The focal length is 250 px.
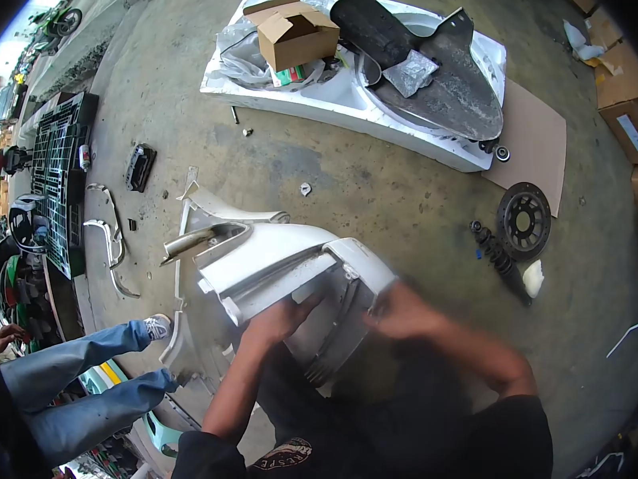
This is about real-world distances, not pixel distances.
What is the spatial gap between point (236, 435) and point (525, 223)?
844 mm

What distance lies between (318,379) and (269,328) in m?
0.392

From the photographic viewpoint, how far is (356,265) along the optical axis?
0.179m

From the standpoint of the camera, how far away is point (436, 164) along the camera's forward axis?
1.796 feet

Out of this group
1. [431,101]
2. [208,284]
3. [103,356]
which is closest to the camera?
[208,284]

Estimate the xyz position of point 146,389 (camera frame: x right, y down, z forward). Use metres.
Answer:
(-0.629, 0.544, 0.601)

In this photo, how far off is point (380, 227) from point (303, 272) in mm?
467

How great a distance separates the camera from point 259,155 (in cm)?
63.3

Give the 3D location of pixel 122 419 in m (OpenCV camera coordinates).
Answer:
(-0.633, 0.572, 0.420)

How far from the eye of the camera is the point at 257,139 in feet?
2.053

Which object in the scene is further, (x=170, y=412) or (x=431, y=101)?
(x=170, y=412)

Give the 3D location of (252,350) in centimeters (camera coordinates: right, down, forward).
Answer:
(-9.6, 16.0, 32.1)

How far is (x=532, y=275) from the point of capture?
1.658ft

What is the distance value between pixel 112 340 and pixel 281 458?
790 millimetres

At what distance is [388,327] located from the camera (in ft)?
1.019

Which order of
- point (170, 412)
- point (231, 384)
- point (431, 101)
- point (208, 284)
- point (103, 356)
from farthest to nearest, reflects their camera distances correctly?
point (170, 412) > point (103, 356) > point (431, 101) > point (231, 384) > point (208, 284)

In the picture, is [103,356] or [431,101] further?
[103,356]

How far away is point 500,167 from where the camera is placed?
1.604 ft

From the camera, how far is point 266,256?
0.161m

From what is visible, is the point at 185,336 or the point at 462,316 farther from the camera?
the point at 185,336

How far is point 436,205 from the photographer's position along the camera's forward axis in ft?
1.867

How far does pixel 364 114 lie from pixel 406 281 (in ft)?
1.391

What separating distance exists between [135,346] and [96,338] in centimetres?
17.4
